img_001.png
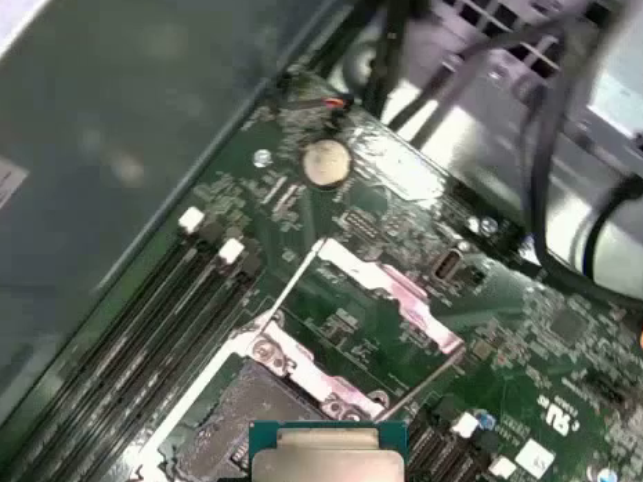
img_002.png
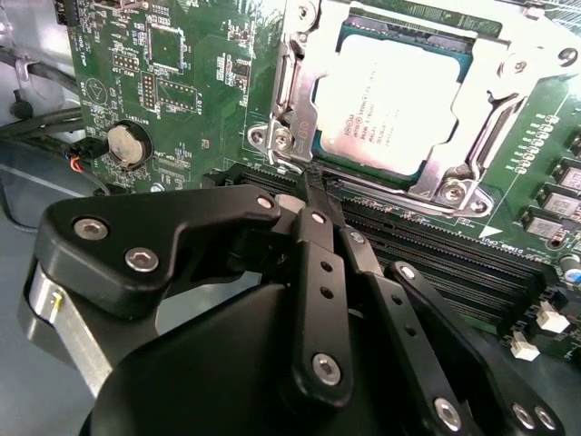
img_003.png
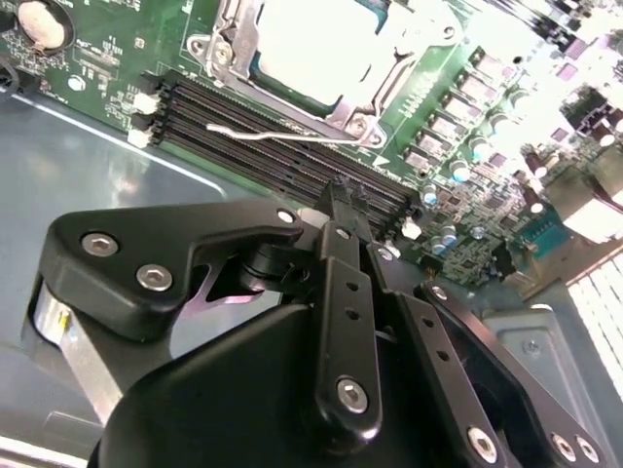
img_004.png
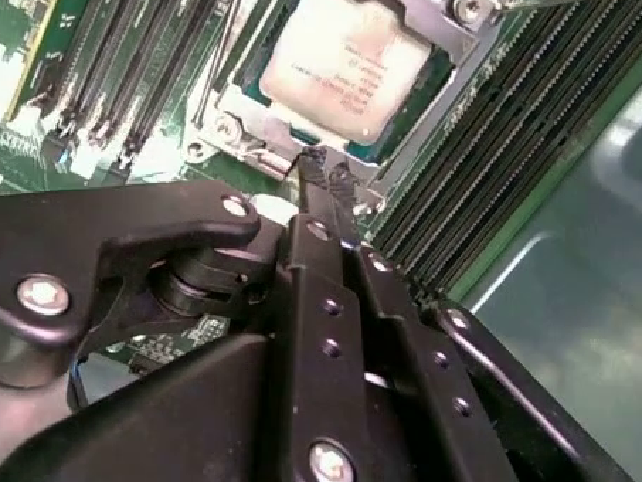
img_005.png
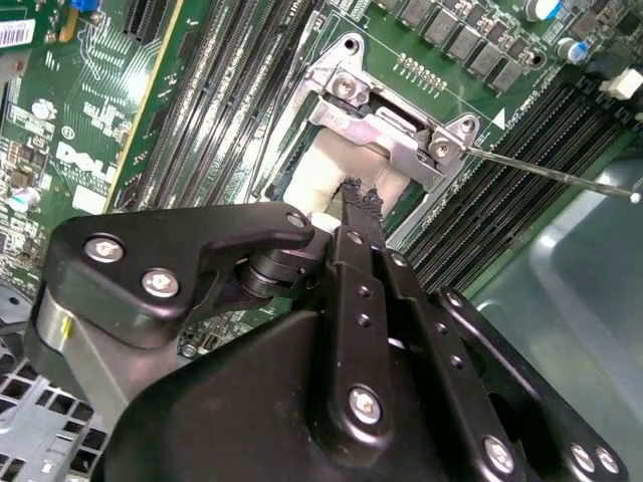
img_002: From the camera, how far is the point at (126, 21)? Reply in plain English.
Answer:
From where the picture was taken, the point at (126, 21) is about 14.8 centimetres away.
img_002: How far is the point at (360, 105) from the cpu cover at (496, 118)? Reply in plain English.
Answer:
The real-world distance between the point at (360, 105) and the cpu cover at (496, 118) is approximately 4.5 centimetres.
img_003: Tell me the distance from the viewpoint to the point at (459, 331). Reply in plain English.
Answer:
In camera coordinates, the point at (459, 331) has a depth of 10.5 centimetres.
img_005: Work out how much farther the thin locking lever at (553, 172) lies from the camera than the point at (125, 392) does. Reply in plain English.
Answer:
The front-to-back separation from the point at (125, 392) back to the thin locking lever at (553, 172) is 5.9 centimetres.
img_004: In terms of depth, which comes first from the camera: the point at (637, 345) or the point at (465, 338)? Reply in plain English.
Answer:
The point at (637, 345) and the point at (465, 338) differ in depth, and the closer of them is the point at (465, 338).
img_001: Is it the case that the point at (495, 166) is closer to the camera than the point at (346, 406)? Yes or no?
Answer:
No.
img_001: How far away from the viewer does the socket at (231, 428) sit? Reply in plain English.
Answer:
From where the picture was taken, the socket at (231, 428) is about 22.2 centimetres away.
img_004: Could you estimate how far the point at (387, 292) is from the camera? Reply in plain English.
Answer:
Seen from the camera, the point at (387, 292) lies at a depth of 11.7 centimetres.
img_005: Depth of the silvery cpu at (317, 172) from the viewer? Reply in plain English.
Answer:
The estimated depth of the silvery cpu at (317, 172) from the camera is 16.3 centimetres.
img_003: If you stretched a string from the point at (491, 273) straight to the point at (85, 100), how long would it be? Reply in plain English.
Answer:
The direct distance between the point at (491, 273) and the point at (85, 100) works out to 25.0 centimetres.
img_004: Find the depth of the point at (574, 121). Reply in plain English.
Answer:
The point at (574, 121) sits 19.6 centimetres from the camera.
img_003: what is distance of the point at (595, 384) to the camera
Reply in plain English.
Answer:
The distance between the lens and the point at (595, 384) is 16.1 centimetres.
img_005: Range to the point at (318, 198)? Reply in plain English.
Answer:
The z-distance from the camera to the point at (318, 198) is 16.9 centimetres.
